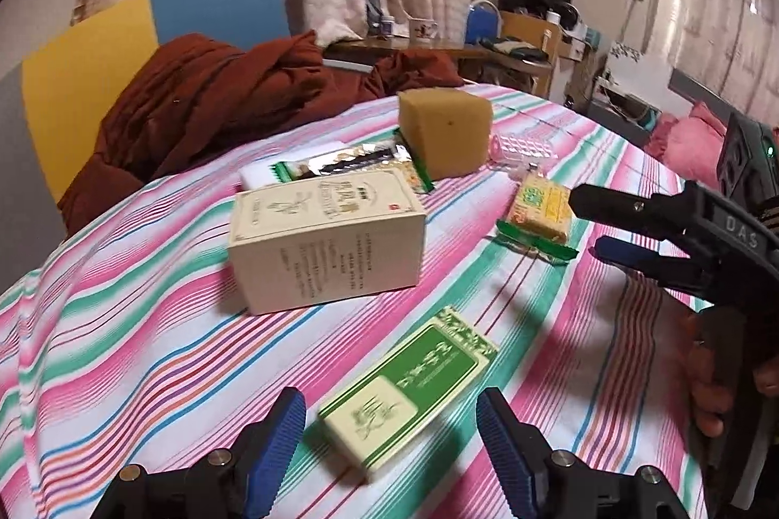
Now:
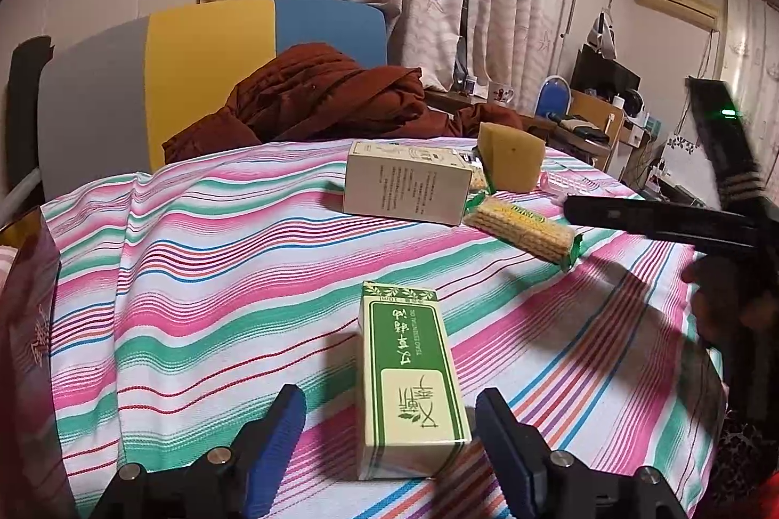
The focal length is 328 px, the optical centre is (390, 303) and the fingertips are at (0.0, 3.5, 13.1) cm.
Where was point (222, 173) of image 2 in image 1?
[89, 276]
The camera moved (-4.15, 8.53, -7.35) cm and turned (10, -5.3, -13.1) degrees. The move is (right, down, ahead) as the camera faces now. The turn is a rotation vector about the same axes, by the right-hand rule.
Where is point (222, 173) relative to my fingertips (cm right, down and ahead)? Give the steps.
In image 1: (89, 276)
Lens distortion: noticeable, but triangulation still works here
Corrected for the turn = (89, 276) rotated by (-10, 5.3, 13.1) degrees = (151, 274)
Disparity in y = 274 - 173 = 101 px
Pixels from centre = 274 - 303 = -29 px
Depth = (focal length * move down - pixels from centre * move ahead) / disparity = (328 * 8.53 - (-29) * (-7.35)) / 101 = (2797.84 - 213.15) / 101 = 2584.69 / 101 = 25.6 cm
Right of the camera ≈ -15.4 cm
Down from the camera ≈ -12.0 cm
From the fingertips = (right, down, depth) - fingertips = (-15.4, -12.0, 25.6) - (0.0, 3.5, 13.1) = (-15.4, -15.5, 12.5) cm
Between the fingers? no
